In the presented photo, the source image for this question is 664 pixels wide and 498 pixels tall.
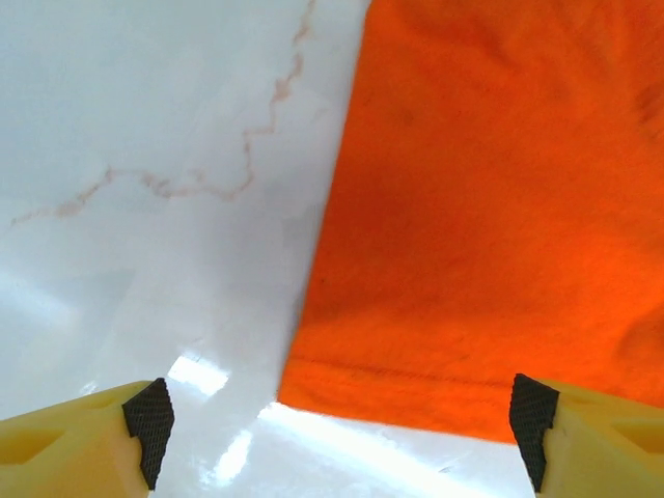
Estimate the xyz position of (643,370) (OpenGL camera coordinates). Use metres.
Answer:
(0.119, -0.047, -0.155)

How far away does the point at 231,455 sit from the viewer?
15.6 centimetres

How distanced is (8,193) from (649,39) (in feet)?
0.788

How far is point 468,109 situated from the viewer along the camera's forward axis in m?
0.151

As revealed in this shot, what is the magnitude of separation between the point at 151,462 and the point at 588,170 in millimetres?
166

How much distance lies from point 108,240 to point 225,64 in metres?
0.078

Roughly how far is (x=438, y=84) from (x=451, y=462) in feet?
0.474

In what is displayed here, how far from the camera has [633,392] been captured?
0.155 meters

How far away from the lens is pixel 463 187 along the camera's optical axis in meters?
0.152

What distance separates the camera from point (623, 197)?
150 millimetres

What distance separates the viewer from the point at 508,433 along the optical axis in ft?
0.515

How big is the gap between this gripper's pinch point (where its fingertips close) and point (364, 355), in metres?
0.061

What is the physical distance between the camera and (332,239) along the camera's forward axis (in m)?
0.153

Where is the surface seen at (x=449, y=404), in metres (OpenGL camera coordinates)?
(0.045, -0.060, -0.155)

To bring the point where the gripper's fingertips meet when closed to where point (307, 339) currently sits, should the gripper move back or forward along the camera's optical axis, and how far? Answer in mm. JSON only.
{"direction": "forward", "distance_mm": 60}

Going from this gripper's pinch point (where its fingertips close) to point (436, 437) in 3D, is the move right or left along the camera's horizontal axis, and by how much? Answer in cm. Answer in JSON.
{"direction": "right", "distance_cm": 3.9}

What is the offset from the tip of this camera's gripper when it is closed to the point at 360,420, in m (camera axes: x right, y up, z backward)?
(0.009, -0.031, -0.063)

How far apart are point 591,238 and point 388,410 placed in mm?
100

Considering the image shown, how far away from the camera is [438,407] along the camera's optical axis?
0.155 meters

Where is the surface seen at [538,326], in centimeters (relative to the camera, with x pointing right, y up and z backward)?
(7.9, -3.0, -15.5)

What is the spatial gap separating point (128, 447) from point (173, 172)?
101 millimetres

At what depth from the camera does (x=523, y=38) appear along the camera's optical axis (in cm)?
14.9
